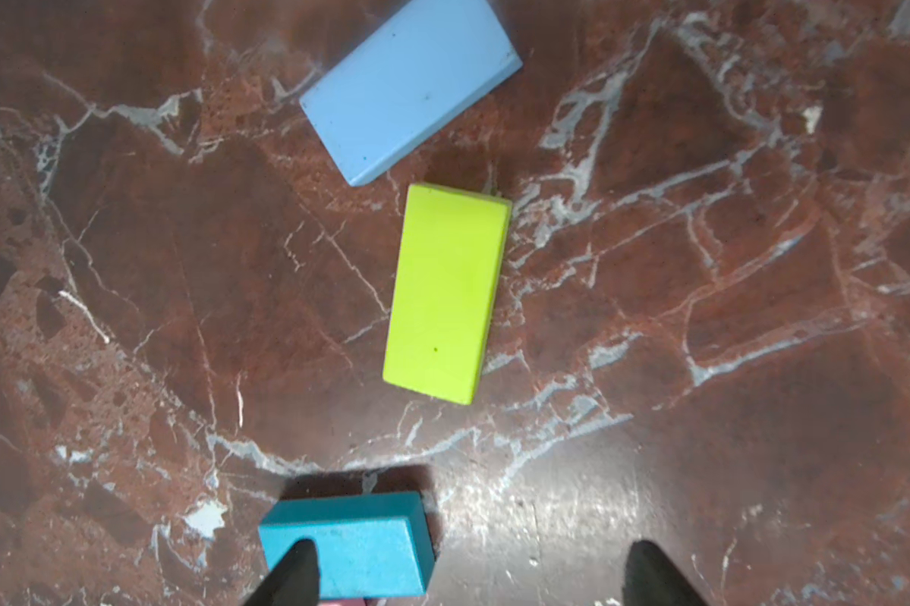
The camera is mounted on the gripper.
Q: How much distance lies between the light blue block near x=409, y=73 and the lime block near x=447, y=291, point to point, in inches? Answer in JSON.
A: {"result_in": 2.4}
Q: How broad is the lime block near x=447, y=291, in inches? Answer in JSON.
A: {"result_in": 1.2}
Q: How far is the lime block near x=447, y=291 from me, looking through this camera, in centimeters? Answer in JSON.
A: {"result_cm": 15.6}
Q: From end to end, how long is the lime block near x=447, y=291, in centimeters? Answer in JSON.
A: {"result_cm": 6.1}
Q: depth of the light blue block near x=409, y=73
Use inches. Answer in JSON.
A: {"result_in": 5.7}
